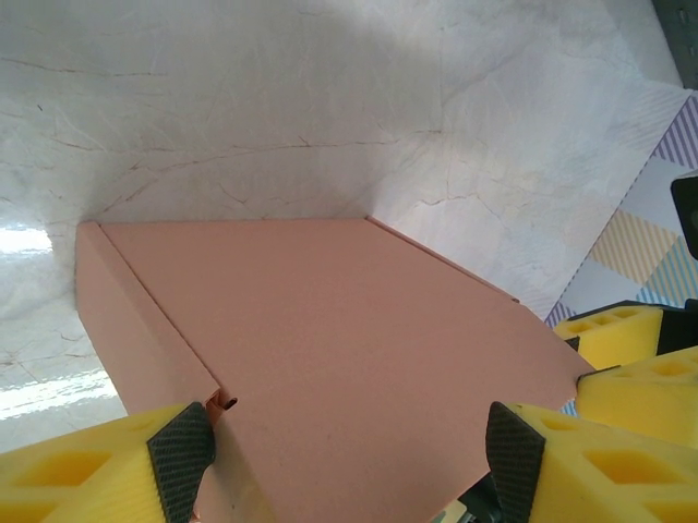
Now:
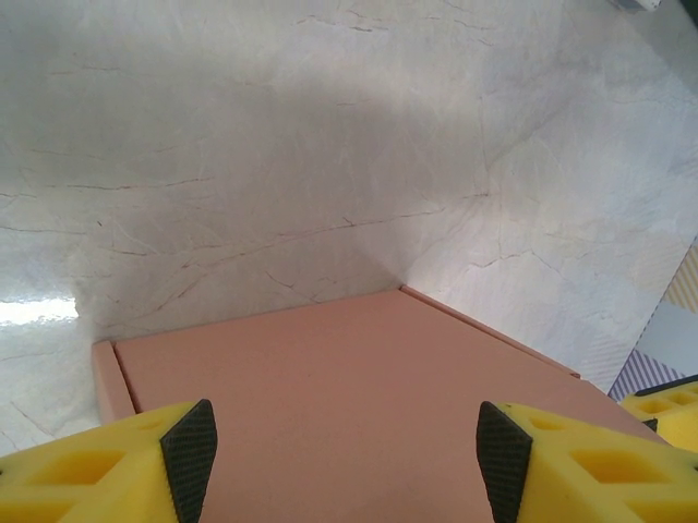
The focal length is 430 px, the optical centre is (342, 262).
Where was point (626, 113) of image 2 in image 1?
[575, 68]
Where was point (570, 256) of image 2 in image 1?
[512, 205]
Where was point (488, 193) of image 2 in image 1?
[441, 130]
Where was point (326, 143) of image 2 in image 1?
[286, 53]
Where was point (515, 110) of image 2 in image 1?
[473, 47]
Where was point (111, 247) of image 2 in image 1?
[53, 137]
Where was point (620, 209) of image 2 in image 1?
[560, 164]
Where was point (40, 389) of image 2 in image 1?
out of view
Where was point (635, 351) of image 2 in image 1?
[559, 303]
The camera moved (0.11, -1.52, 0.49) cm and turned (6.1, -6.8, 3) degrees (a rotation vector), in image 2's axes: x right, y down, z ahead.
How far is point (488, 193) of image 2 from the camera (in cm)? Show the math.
Same point in image 1: (441, 130)
Lens distortion: small
Without the rotation = (441, 130) rotated by (-6.1, 6.8, -3) degrees = (487, 169)
Disparity in y = 169 - 193 = -24 px
Pixels from centre = 169 - 262 = -93 px
Depth = (focal length * move down - pixels from centre * move ahead) / disparity = (430 * (-1.52) - (-93) * 0.49) / (-24) = (-653.6 - (-45.57)) / (-24) = -608.03 / (-24) = 25.3 cm
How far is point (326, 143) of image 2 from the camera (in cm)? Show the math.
Same point in image 1: (286, 53)
Lens distortion: small
Without the rotation = (286, 53) rotated by (-6.1, 6.8, -3) degrees = (330, 110)
Disparity in y = 110 - 143 = -33 px
Pixels from centre = 110 - 262 = -152 px
Depth = (focal length * move down - pixels from centre * move ahead) / disparity = (430 * (-1.52) - (-152) * 0.49) / (-33) = (-653.6 - (-74.48)) / (-33) = -579.12 / (-33) = 17.5 cm
